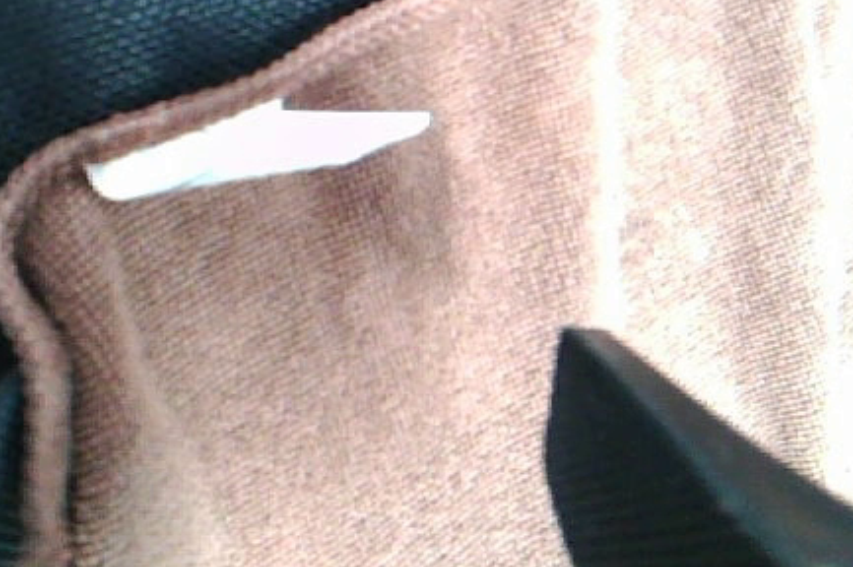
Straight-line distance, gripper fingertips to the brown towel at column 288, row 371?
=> 0.7 centimetres
